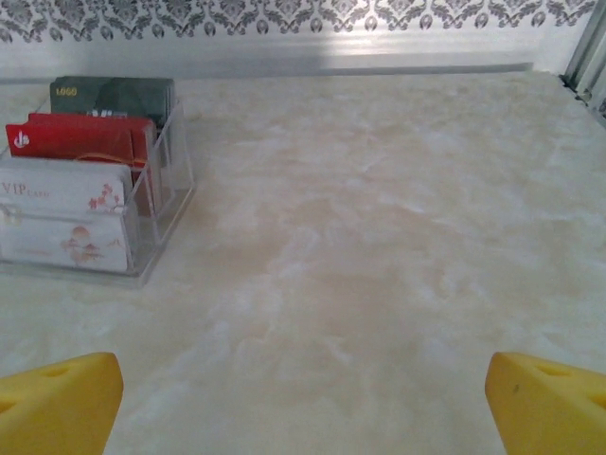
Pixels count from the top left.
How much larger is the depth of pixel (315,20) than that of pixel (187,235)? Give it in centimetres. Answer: 15.2
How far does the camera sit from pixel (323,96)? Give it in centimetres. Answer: 38.1
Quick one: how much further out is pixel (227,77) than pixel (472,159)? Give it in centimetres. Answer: 15.0
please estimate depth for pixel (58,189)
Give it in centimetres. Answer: 21.4
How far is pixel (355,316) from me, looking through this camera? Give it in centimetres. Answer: 20.5
